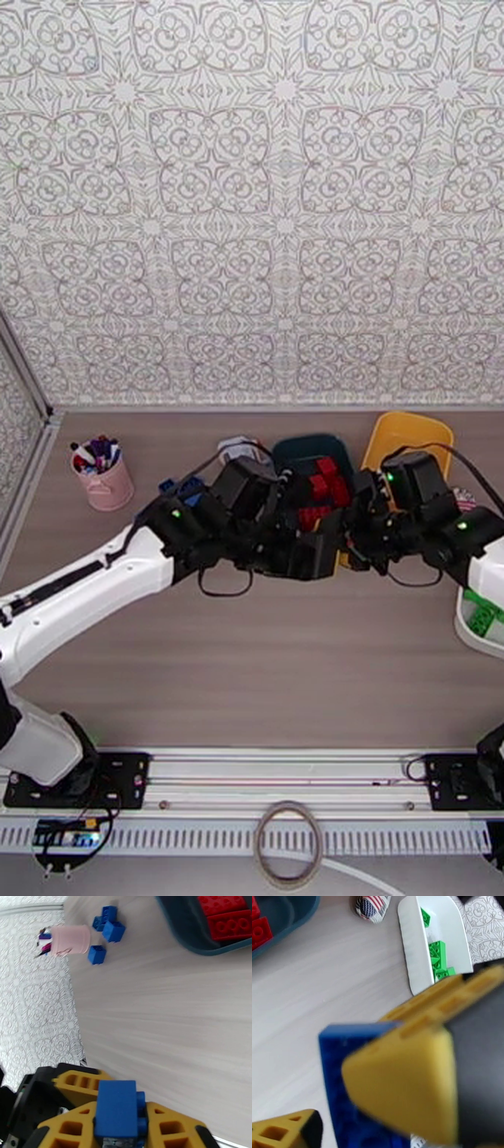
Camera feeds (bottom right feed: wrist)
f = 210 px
Looking through the camera, the white rounded plastic tub at (x=416, y=950) is about 0.334 m away.
In end-effector coordinates, the vertical delta from the gripper's pointing axis to the dark teal rectangular plastic tub at (x=289, y=913) is 0.110 m up.
In the camera picture, the jaws need to travel toward the white rounded plastic tub at (x=416, y=950) by going up.
To be in line with the white rounded plastic tub at (x=416, y=950), the fingertips should slide 0.053 m right.
